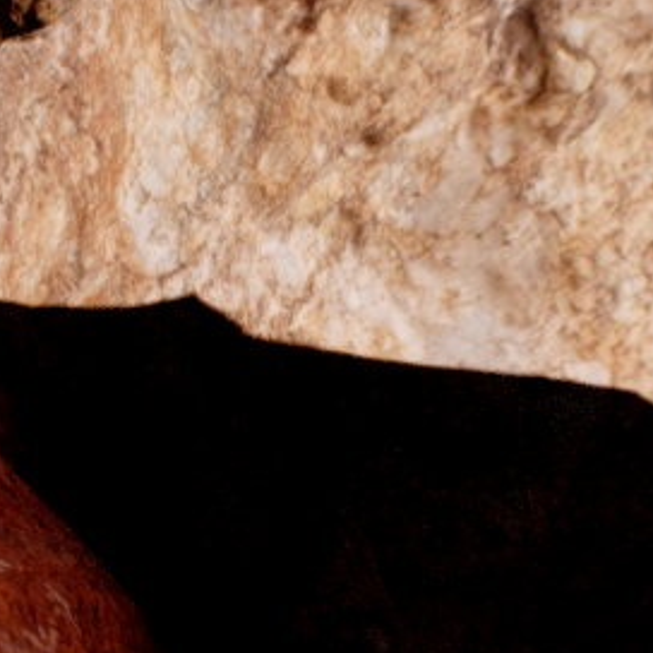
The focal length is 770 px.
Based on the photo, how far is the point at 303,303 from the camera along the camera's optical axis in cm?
1441

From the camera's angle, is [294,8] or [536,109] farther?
[294,8]

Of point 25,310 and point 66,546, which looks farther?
point 25,310

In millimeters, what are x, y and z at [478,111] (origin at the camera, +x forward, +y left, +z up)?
(13190, -2282, 3400)

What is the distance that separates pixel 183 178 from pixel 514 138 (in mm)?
8382

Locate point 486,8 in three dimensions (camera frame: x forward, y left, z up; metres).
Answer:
(13.94, -2.50, 5.29)

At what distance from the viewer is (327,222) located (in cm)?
1472

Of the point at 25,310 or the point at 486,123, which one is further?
the point at 25,310

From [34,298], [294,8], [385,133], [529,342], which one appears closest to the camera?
[529,342]

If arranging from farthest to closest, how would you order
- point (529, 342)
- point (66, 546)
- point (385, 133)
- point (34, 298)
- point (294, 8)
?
point (34, 298) → point (294, 8) → point (385, 133) → point (66, 546) → point (529, 342)

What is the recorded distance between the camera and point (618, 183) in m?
11.2

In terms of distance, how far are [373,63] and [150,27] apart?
7246mm

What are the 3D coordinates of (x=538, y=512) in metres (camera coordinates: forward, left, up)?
(10.94, -2.76, -2.55)

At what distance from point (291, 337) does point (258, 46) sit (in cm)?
661

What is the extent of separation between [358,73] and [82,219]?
8915 mm

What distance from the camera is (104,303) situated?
1944 cm

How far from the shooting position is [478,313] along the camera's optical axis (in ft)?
40.0

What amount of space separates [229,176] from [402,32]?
4783 millimetres

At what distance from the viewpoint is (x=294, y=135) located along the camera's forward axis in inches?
653

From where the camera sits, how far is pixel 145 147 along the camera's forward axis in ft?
62.9

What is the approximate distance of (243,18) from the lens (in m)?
16.6

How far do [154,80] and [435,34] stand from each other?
7.85 metres

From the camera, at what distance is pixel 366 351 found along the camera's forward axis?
13020 mm
